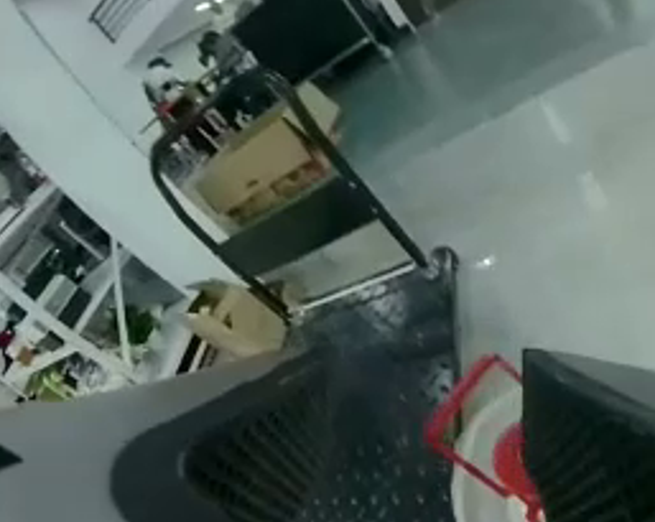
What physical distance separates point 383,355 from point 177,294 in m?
1.695

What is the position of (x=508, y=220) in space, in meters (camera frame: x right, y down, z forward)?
(0.557, -0.111, 1.105)

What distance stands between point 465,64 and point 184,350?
5.791 feet

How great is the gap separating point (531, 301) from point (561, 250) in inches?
6.58

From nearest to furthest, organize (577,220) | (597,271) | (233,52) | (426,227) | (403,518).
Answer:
1. (403,518)
2. (597,271)
3. (577,220)
4. (426,227)
5. (233,52)

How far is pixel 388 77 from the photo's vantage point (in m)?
1.979

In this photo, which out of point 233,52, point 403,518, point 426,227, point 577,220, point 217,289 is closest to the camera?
point 403,518

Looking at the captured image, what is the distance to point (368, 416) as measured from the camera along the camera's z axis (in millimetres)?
864

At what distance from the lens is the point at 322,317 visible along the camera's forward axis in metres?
1.202

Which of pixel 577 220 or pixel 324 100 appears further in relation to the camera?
pixel 324 100

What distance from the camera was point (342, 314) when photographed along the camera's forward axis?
1.138 meters

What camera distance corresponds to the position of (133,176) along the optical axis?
5.085 feet

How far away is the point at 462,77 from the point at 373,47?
138.4cm

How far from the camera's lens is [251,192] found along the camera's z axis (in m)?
1.749

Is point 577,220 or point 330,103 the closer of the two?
point 577,220

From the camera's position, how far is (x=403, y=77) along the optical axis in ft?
5.930

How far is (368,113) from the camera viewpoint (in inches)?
70.80

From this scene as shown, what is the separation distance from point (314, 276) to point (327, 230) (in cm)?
79.3

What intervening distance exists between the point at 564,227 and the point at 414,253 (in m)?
0.450

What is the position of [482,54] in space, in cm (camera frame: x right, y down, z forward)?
(63.2, -85.8, 135.9)

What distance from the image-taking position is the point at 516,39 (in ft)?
4.086

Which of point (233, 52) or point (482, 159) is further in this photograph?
point (233, 52)

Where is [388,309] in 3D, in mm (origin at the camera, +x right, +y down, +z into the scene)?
(155, 128, 1012)
